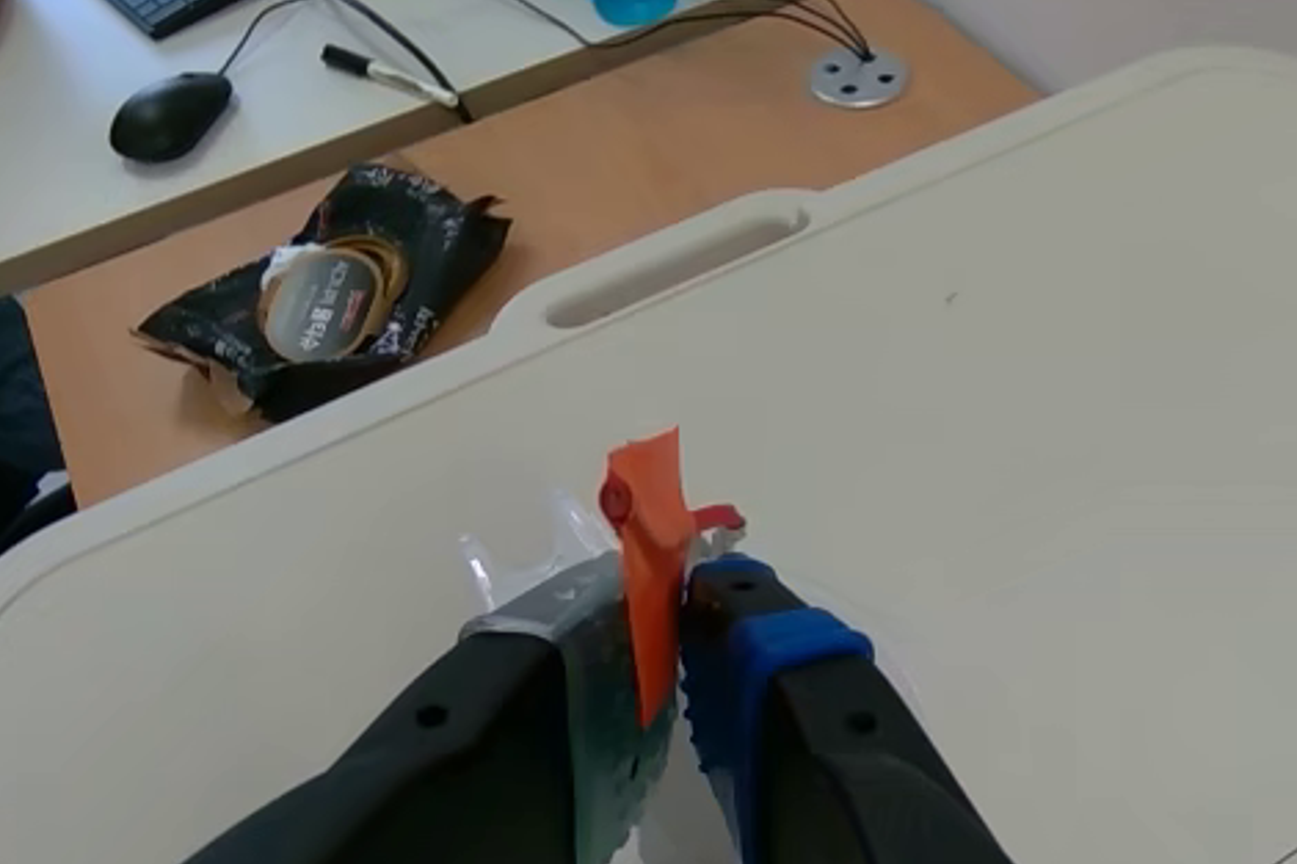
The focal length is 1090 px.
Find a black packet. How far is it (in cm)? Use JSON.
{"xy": [390, 224], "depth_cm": 69.9}
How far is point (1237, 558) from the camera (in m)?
0.307
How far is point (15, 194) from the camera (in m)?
0.764
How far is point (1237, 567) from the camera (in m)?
0.305
